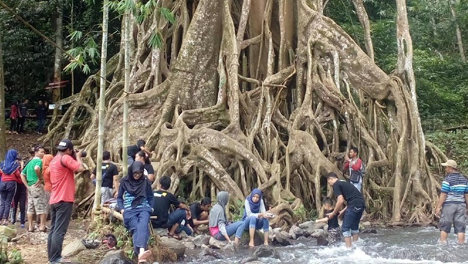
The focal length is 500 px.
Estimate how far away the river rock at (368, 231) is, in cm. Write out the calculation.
Opposite edges: (360, 231), (377, 231)
Actual span ≈ 29.8 cm
Span in the image = 377 − 360 = 17 px
Distance from the camera = focal length × actual span ÷ span in the image = 500 × 29.8 ÷ 17 = 876.5 cm
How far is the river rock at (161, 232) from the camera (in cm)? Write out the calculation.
Opposite edges: (153, 231), (167, 231)
Actual span ≈ 22.8 cm
Span in the image = 167 − 153 = 14 px
Distance from the camera = focal length × actual span ÷ span in the image = 500 × 22.8 ÷ 14 = 814.3 cm
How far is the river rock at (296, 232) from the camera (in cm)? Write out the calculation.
Opposite edges: (288, 232), (303, 232)
Actual span ≈ 26.0 cm
Span in the image = 303 − 288 = 15 px
Distance from the camera = focal length × actual span ÷ span in the image = 500 × 26.0 ÷ 15 = 866.7 cm
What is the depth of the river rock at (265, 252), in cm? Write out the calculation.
Opposite edges: (253, 253), (279, 254)
Actual span ≈ 38.4 cm
Span in the image = √((279 − 253)² + (254 − 253)²) = 26 px
Distance from the camera = focal length × actual span ÷ span in the image = 500 × 38.4 ÷ 26 = 738.5 cm
